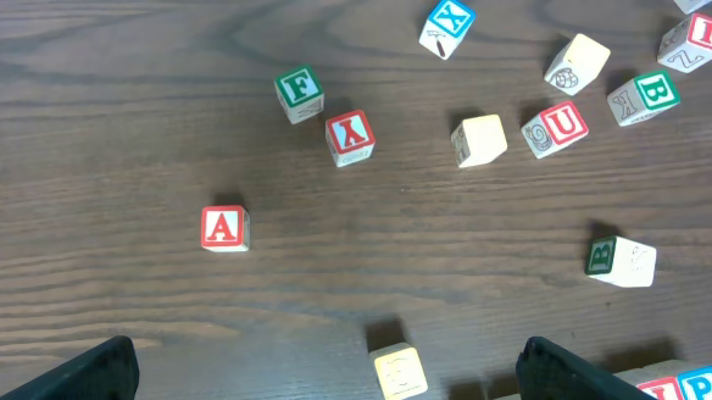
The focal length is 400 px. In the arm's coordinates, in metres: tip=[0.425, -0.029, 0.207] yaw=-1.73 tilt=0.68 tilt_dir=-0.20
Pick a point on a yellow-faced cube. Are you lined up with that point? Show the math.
Yellow-faced cube: at (396, 359)
Going straight down, the gripper lands at: (314, 325)
Offset right in the image ≈ 0.057 m
Offset up in the image ≈ -0.021 m
Image right, in the arm's axes = (cos(yaw), sin(yaw)) = (cos(-1.73), sin(-1.73)) = (-0.159, -0.987)
Image up, in the arm's axes = (-sin(yaw), cos(yaw)) = (0.987, -0.159)
Move = offset right × image right + offset up × image up = 0.057 × (-0.159, -0.987) + (-0.021) × (0.987, -0.159) = (-0.030, -0.053) m
Goal = tip + move = (0.425, -0.029) + (-0.030, -0.053) = (0.395, -0.082) m
Distance to move = √((-0.030)² + (-0.053)²) = 0.061 m
Lined up (within 0.02 m)? 0.061 ≥ 0.02, so no
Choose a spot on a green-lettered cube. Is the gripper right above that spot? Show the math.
Green-lettered cube: at (299, 87)
Going straight down, the gripper lands at: (314, 325)
Offset right in the image ≈ -0.014 m
Offset up in the image ≈ 0.182 m
Image right, in the arm's axes = (cos(yaw), sin(yaw)) = (cos(-1.73), sin(-1.73)) = (-0.159, -0.987)
Image up, in the arm's axes = (-sin(yaw), cos(yaw)) = (0.987, -0.159)
Move = offset right × image right + offset up × image up = -0.014 × (-0.159, -0.987) + 0.182 × (0.987, -0.159) = (0.182, -0.015) m
Goal = tip + move = (0.425, -0.029) + (0.182, -0.015) = (0.607, -0.044) m
Distance to move = √(0.182² + (-0.015)²) = 0.183 m
Lined up (within 0.02 m)? 0.183 ≥ 0.02, so no
